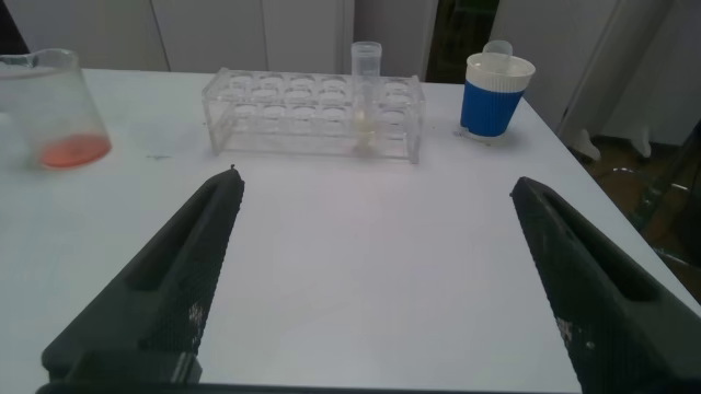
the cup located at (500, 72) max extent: 4.5 inches
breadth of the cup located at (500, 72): 2.7 inches
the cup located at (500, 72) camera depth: 16.0 inches
